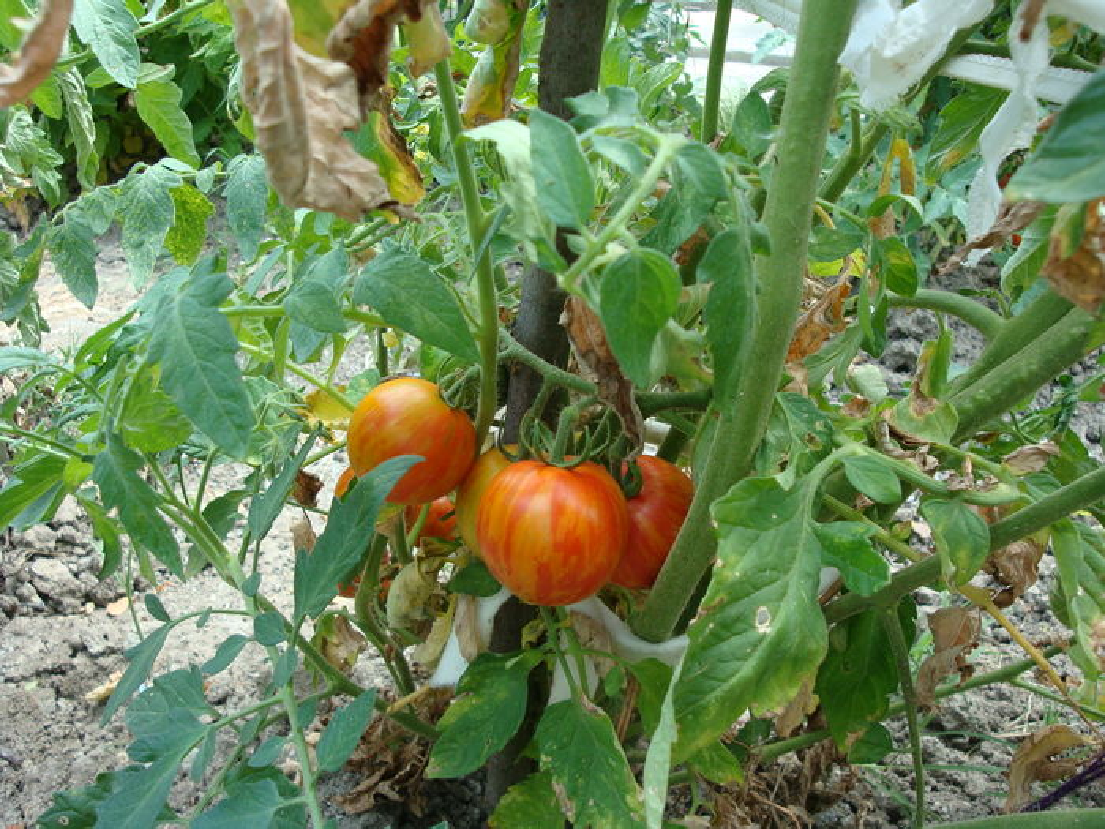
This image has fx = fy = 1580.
width of the red tomato @ 551,531? Tell me briefly.

The red tomato @ 551,531 is approximately 6.8 centimetres in width.

What is the distance between the camera and the dried brown leaf @ 602,365? Tell me briefly.

The camera is separated from the dried brown leaf @ 602,365 by 64.7 centimetres.

Work out how long the dried brown leaf @ 602,365 is. Tell me briefly.

The overall length of the dried brown leaf @ 602,365 works out to 6.7 centimetres.

